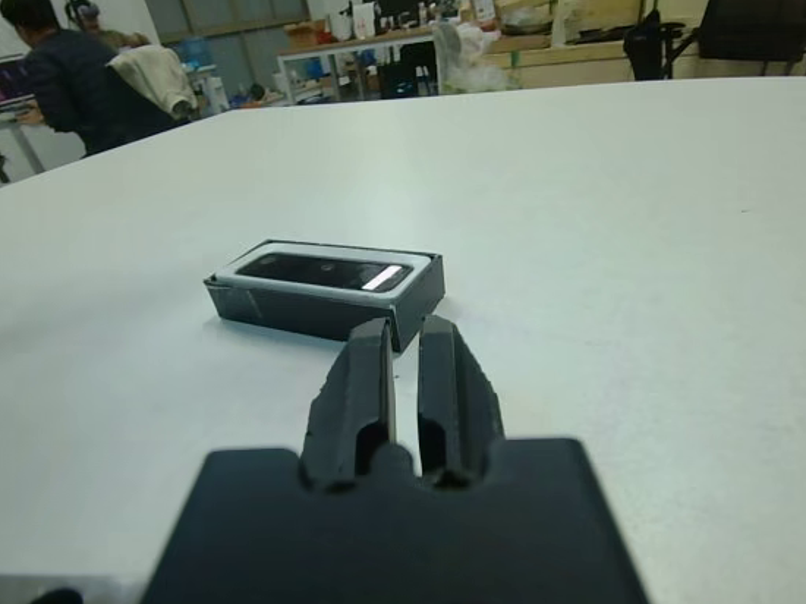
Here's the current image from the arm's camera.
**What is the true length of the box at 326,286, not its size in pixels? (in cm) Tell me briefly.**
I'd put the box at 326,286 at 11.3 centimetres.

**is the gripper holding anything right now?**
No, there's nothing held between the fingers.

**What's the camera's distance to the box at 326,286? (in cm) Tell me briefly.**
It's 19.0 centimetres away.

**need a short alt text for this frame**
Gripper facing a small box on a white table

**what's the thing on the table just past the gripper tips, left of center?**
Dark open box with a phone-like device inside

